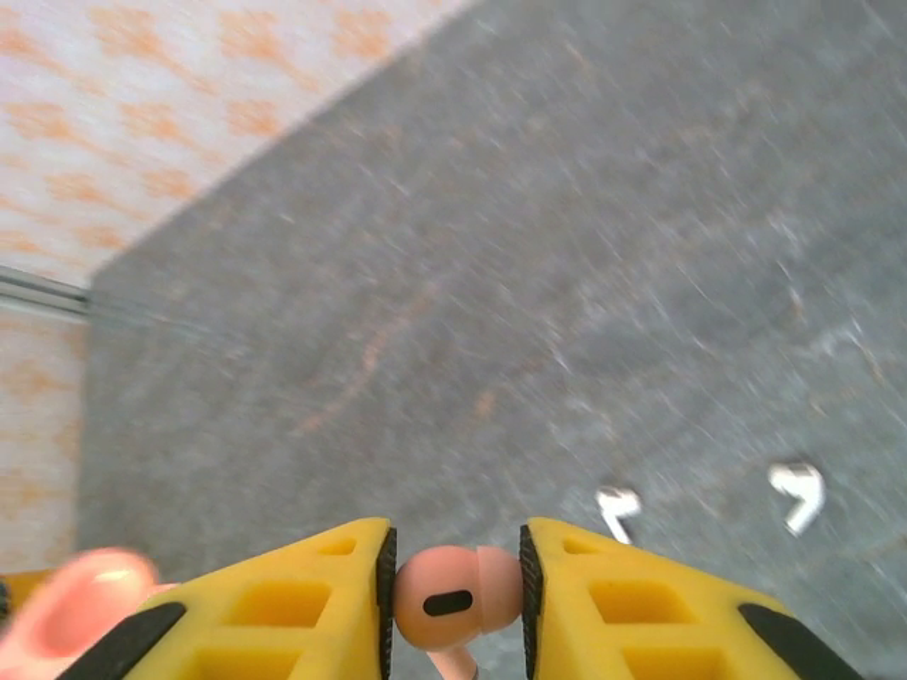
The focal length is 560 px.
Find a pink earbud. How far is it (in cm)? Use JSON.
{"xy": [447, 601], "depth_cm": 8.7}
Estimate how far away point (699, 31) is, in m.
0.359
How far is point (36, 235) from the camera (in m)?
0.655
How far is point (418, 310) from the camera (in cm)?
42.9
